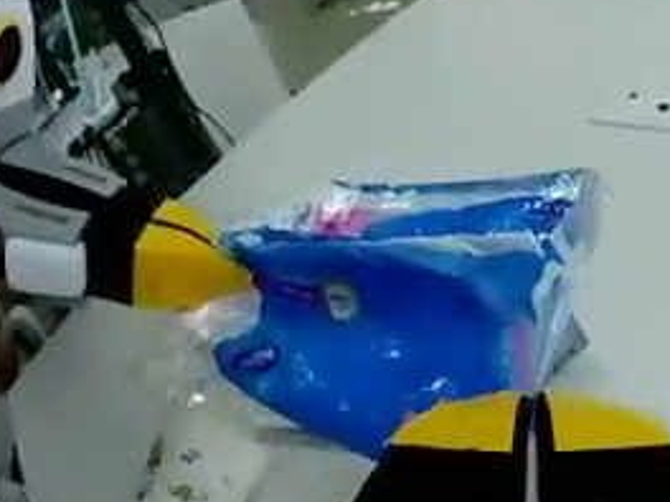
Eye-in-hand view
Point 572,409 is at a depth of 9.0 centimetres.
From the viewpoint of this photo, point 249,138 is 70.5 centimetres away.
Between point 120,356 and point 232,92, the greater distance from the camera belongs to point 232,92.
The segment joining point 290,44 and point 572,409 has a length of 410.7 centimetres.
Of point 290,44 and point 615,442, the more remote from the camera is point 290,44.
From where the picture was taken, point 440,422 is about 9.4 centimetres away.
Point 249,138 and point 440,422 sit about 65.0 centimetres from each other.
